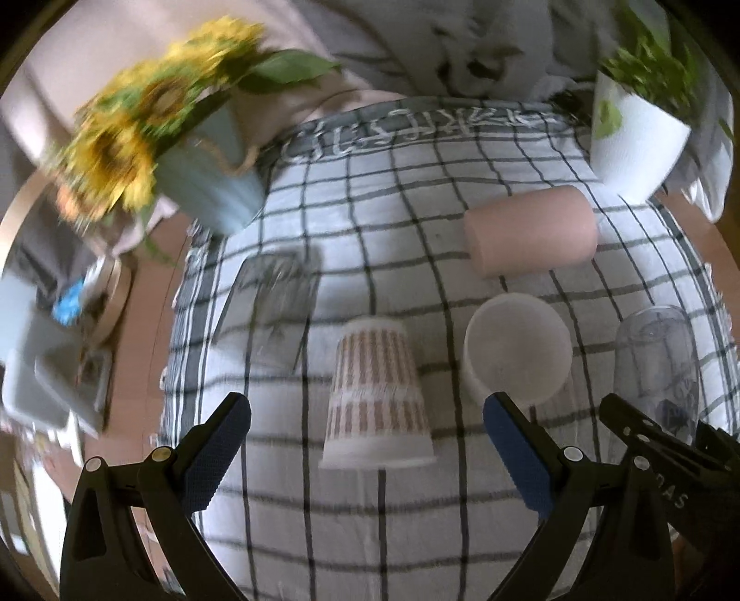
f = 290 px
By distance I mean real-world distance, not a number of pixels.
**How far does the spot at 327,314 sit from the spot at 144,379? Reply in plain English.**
Around 0.275 m, point to point.

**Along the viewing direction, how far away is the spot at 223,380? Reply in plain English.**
Close to 0.252 m.

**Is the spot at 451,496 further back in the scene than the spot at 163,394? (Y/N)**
N.

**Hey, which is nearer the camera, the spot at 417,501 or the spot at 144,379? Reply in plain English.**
The spot at 417,501 is closer.

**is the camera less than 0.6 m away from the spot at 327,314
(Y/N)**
Y.

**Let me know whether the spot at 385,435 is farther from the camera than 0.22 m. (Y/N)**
N.

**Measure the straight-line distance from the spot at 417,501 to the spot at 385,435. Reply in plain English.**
They're about 0.085 m apart.

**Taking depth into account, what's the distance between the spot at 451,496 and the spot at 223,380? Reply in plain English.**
About 0.230 m.

